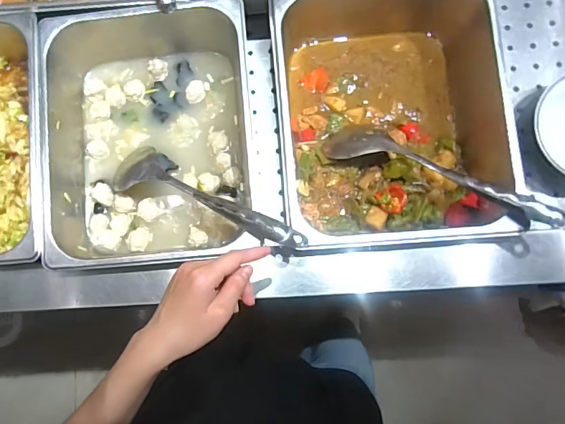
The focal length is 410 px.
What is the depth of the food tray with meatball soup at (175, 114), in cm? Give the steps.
Edges: (150, 11), (150, 264)
Real size ≈ 33.2 cm
Apparent size = 264 − 11 = 253 px
Depth = focal length × real size ÷ apparent size = 410 × 33.2 ÷ 253 = 53.8 cm
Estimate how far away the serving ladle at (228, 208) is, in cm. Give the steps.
Edges: (118, 168), (307, 239)
Real size ≈ 24.8 cm
Apparent size = √((307 − 118)² + (239 − 168)²) = 202 px
Depth = focal length × real size ÷ apparent size = 410 × 24.8 ÷ 202 = 50.3 cm
